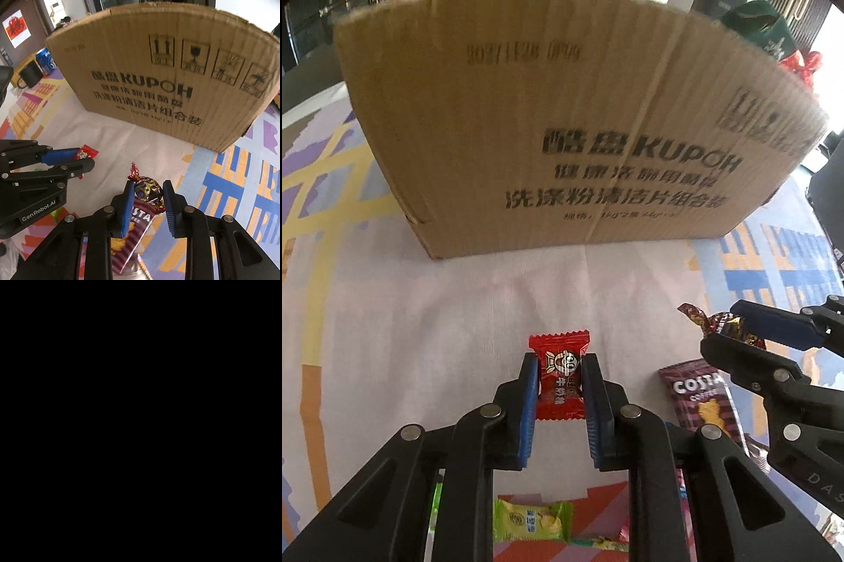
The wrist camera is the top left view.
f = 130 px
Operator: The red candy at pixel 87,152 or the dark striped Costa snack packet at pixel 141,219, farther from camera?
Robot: red candy
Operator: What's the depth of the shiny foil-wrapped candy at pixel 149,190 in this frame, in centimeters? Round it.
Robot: 10
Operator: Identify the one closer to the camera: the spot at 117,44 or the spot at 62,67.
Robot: spot at 117,44
